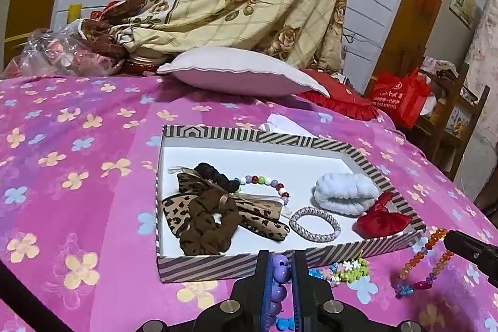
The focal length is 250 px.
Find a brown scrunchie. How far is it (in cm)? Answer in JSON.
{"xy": [205, 237], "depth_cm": 20.4}
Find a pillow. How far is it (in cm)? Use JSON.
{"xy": [227, 69], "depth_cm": 47.7}
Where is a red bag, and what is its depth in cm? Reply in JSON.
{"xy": [399, 97], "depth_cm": 117.3}
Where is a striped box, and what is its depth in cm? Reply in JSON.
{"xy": [218, 266], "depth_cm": 18.6}
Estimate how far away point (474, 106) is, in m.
1.109
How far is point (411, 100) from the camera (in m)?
1.136
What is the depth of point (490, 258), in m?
0.146
